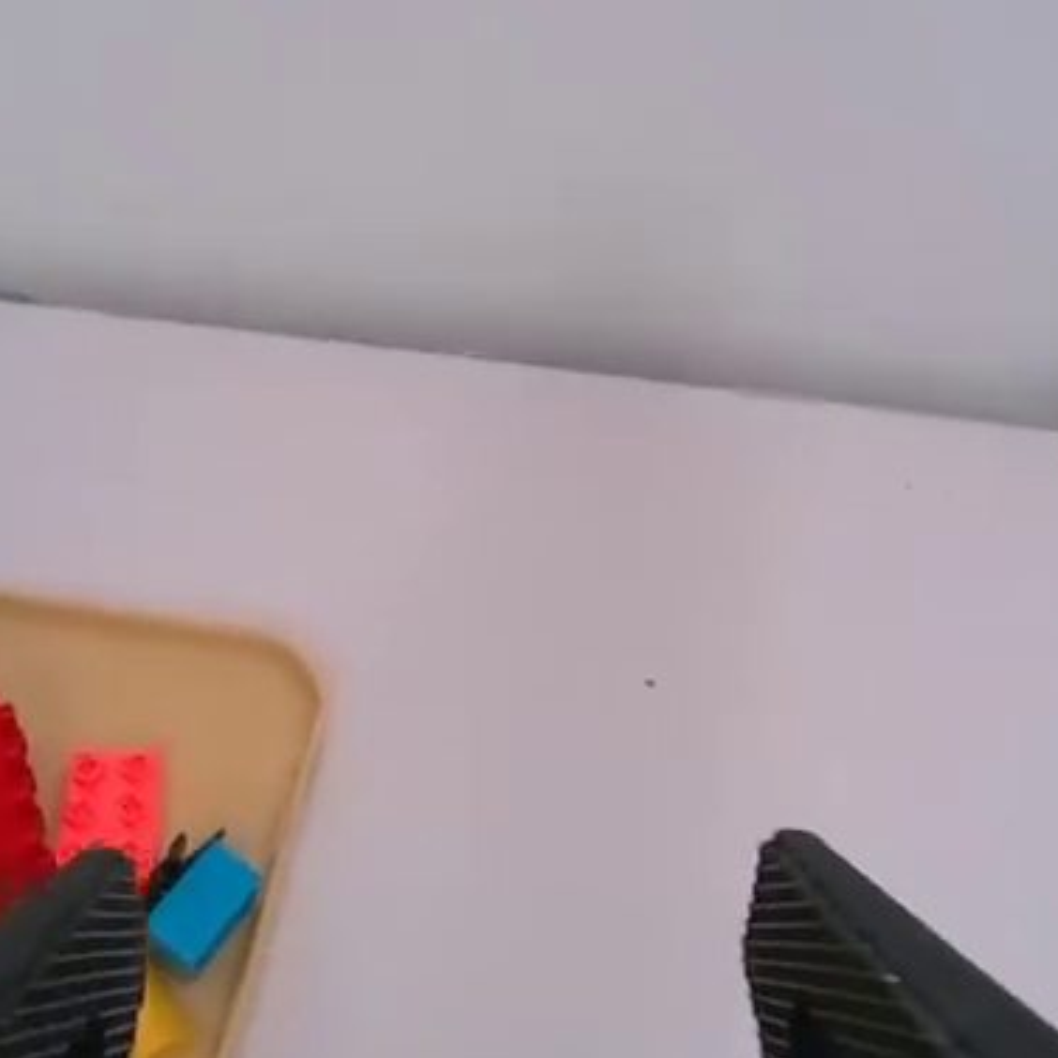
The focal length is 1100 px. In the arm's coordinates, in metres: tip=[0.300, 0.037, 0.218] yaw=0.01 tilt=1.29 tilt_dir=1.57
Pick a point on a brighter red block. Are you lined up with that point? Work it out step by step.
Brighter red block: pixel (113, 806)
Where the gripper would land if lowered straight down: below the image
Offset right in the image ~ -0.105 m
Offset up in the image ~ 0.154 m
Image right, in the arm's axes = (cos(yaw), sin(yaw)) = (cos(0.01), sin(0.01)) = (1.000, 0.010)
Image up, in the arm's axes = (-sin(yaw), cos(yaw)) = (-0.010, 1.000)
Move = offset right * image right + offset up * image up = -0.105 * (1.000, 0.010) + 0.154 * (-0.010, 1.000) = (-0.107, 0.153) m
New position = tip + move = (0.300, 0.037) + (-0.107, 0.153) = (0.193, 0.190) m
Distance to move = sqrt((-0.107)**2 + 0.153**2) = 0.187 m
Lined up (within 0.02 m)? 0.187 >= 0.02, so no
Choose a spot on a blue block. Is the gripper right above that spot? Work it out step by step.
Blue block: pixel (201, 901)
Where the gripper would land if lowered straight down: below the image
Offset right in the image ~ -0.068 m
Offset up in the image ~ 0.113 m
Image right, in the arm's axes = (cos(yaw), sin(yaw)) = (cos(0.01), sin(0.01)) = (1.000, 0.010)
Image up, in the arm's axes = (-sin(yaw), cos(yaw)) = (-0.010, 1.000)
Move = offset right * image right + offset up * image up = -0.068 * (1.000, 0.010) + 0.113 * (-0.010, 1.000) = (-0.069, 0.112) m
New position = tip + move = (0.300, 0.037) + (-0.069, 0.112) = (0.231, 0.149) m
Distance to move = sqrt((-0.069)**2 + 0.112**2) = 0.132 m
Lined up (within 0.02 m)? 0.132 >= 0.02, so no
